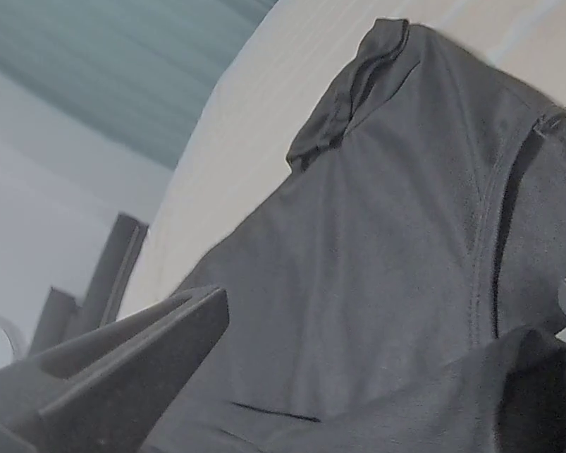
Q1. In three-dimensional space, how far apart are the spot at x=450, y=204 and the spot at x=111, y=194?
A1. 2709 millimetres.

Q2. Tell me which of the spot at x=305, y=1 and the spot at x=413, y=99 is more distant from the lens.
A2. The spot at x=305, y=1.

Q3. farther from camera: the spot at x=464, y=41 or the spot at x=450, y=204?
A3. The spot at x=464, y=41.

Q4. Is the camera closer to the spot at x=204, y=97 than to the spot at x=228, y=242?
A4. No.

Q5. Looking at this photo, what's the depth of the spot at x=111, y=194?
A5. 2553 millimetres.

Q6. In the actual world, the spot at x=413, y=99 is how far from the spot at x=204, y=97?
A6. 2128 millimetres.

Q7. Find the real distance, not the image one, between the spot at x=305, y=1 and the spot at x=464, y=41.
A7. 685 millimetres.

